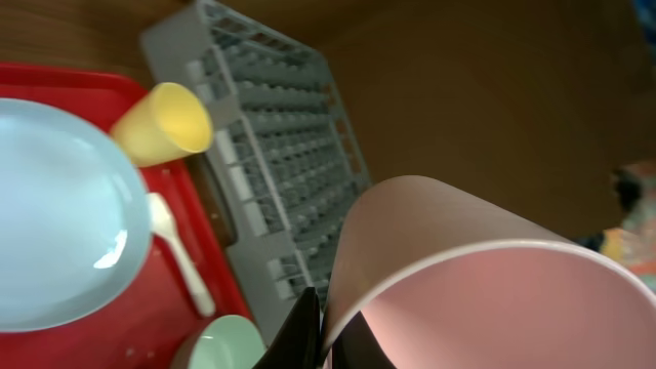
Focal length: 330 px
**For someone facing the lens head-on, which arm, left or right, would have to reach across their body to touch the pink cup?**
right

**Say the red tray at pixel (x=130, y=334) is blown rightward. Does it drift toward the middle or the edge of the image?**
the middle

**If this photo were mirrored side-to-side, on which side of centre would the red tray at pixel (x=130, y=334) be: left or right?**
right

**Suppose the image is mirrored so that its left and right trade places. Is the pink cup then on the right or left side?**
left

